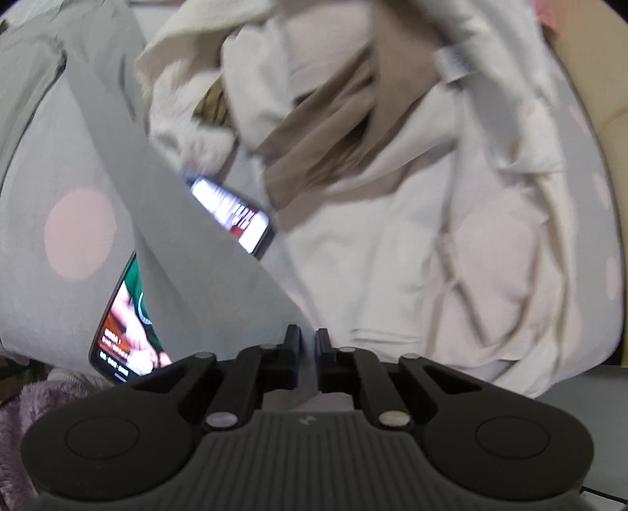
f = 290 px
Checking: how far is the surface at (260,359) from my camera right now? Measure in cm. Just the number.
8.7
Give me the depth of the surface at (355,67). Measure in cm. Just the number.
15.3
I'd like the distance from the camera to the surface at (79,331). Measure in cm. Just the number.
16.3
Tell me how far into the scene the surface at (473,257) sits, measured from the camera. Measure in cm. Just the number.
19.3
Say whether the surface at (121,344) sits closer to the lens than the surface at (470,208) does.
Yes.
